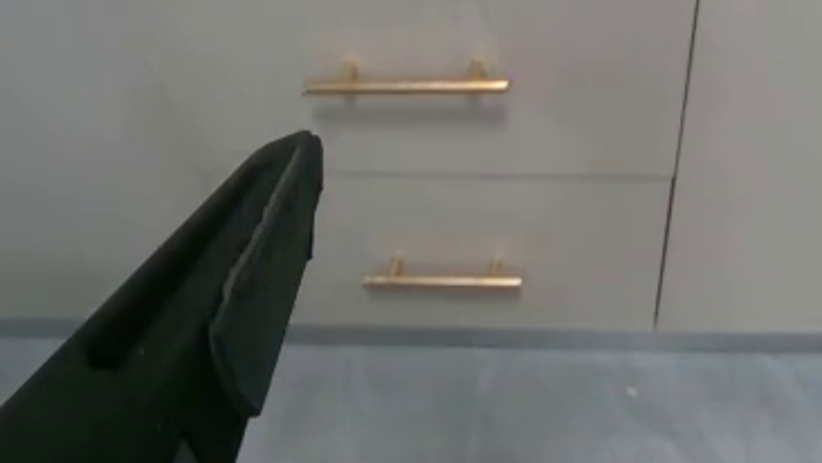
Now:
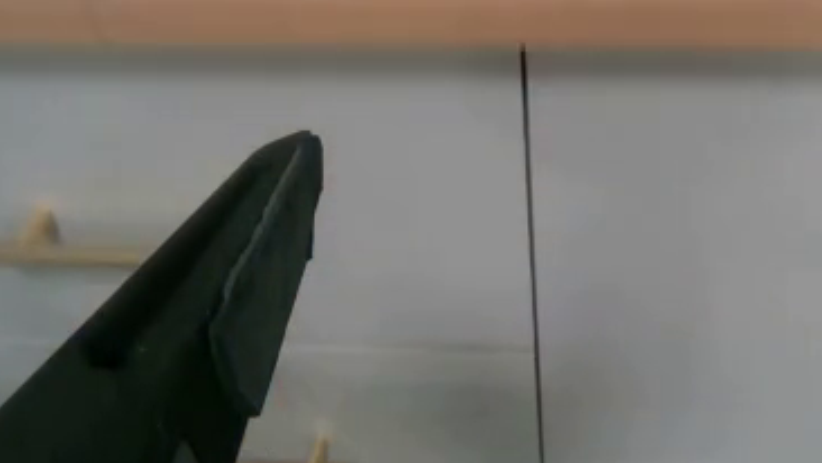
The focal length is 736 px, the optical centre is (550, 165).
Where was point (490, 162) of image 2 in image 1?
out of view
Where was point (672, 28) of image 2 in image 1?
out of view
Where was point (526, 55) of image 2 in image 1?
out of view
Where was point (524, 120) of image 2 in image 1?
out of view
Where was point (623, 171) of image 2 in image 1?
out of view
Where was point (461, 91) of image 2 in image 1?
out of view
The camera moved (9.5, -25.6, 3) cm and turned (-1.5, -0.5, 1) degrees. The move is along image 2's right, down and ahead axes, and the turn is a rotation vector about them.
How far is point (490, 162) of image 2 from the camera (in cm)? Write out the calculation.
In image 1: out of view, so can't triangulate
Depth by eye ≈ 37.4 cm
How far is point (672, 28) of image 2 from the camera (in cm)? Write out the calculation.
In image 1: out of view, so can't triangulate
Depth by eye ≈ 28.6 cm
